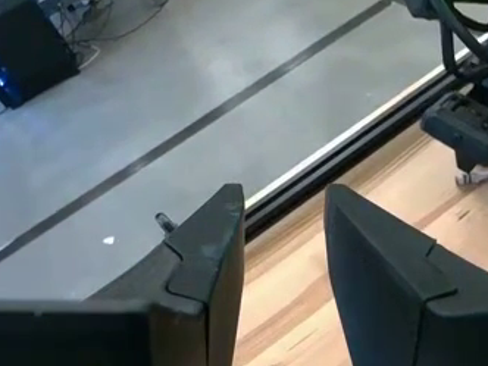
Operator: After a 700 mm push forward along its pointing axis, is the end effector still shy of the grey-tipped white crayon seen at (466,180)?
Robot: No
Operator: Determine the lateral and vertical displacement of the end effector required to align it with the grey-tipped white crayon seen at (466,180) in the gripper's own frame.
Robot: 185 mm to the right, 133 mm down
